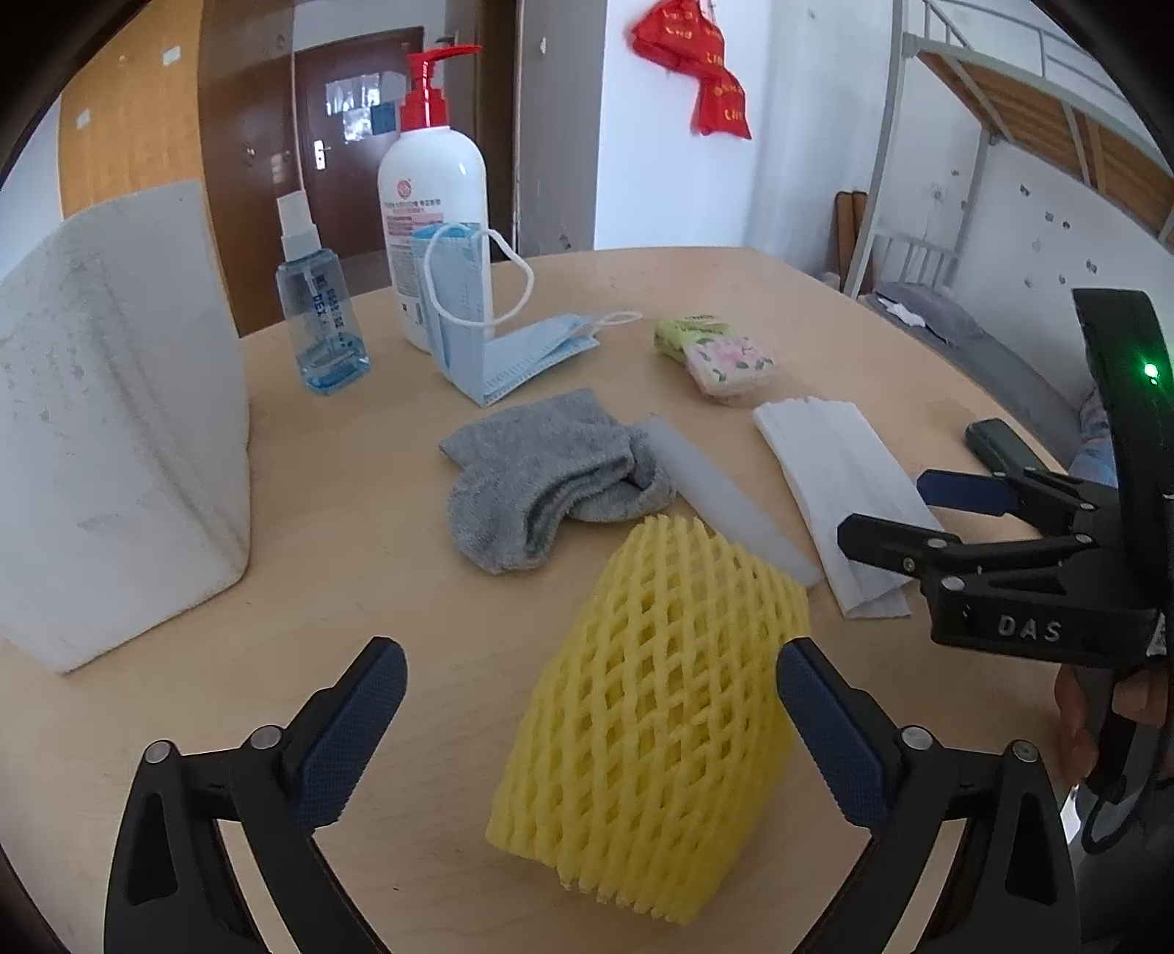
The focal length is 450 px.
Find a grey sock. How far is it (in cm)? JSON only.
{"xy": [556, 459], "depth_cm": 17.2}
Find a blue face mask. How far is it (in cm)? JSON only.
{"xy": [483, 365], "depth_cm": 21.3}
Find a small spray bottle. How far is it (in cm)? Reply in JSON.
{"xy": [312, 286], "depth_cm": 19.5}
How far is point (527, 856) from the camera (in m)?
0.07
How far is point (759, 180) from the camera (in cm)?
142.5
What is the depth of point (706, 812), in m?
0.08
